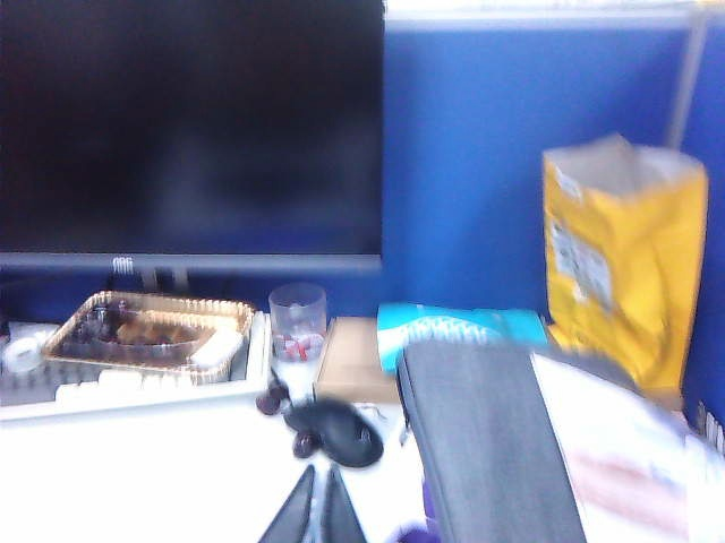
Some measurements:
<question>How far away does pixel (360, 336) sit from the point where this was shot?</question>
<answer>76.5 centimetres.</answer>
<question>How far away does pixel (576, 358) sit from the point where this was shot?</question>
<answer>58.2 centimetres.</answer>
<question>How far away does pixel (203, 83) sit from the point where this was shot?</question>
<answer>55.0 centimetres.</answer>
